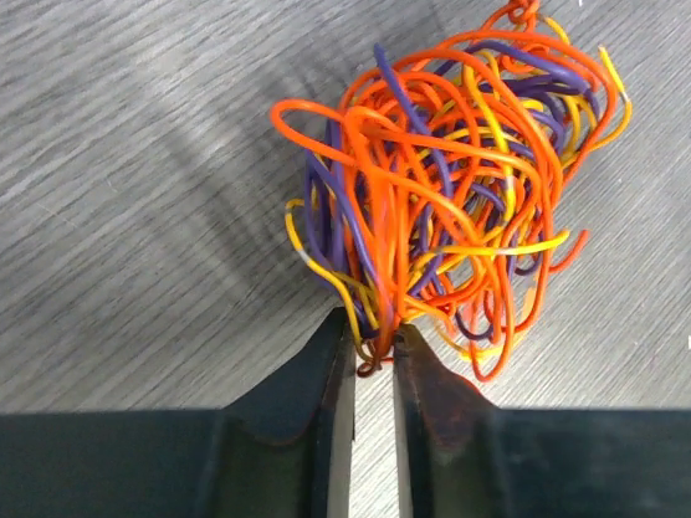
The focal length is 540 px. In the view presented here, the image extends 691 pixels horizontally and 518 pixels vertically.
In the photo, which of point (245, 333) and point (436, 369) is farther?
point (245, 333)

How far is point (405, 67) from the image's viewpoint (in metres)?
0.146

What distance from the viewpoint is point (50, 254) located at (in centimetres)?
12.0

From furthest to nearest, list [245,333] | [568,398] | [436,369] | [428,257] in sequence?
[568,398] → [245,333] → [428,257] → [436,369]

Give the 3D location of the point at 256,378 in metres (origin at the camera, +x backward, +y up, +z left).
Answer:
(-0.152, -0.033, 0.024)

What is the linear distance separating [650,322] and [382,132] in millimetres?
203

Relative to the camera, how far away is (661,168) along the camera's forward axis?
8.92 inches

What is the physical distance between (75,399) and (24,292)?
28 millimetres

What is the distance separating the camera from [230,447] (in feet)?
0.130

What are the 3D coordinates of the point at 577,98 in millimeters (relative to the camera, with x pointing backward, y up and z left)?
(-136, 42, -61)

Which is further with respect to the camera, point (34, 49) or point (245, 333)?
point (245, 333)

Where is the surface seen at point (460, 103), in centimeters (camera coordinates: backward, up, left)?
(-12.0, 3.5, -2.6)

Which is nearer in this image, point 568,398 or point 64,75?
point 64,75

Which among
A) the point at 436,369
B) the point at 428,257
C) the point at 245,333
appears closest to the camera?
the point at 436,369

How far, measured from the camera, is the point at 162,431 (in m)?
0.034

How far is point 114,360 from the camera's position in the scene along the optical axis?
0.132m

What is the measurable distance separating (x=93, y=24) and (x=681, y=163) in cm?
23.8

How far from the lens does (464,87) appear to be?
12.5 centimetres

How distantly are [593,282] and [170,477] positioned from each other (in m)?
0.220

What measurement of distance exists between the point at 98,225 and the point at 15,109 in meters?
0.028

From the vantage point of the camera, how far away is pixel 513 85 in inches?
5.22

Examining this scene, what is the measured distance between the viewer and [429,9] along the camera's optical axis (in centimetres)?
15.2

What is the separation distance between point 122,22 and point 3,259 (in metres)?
0.055
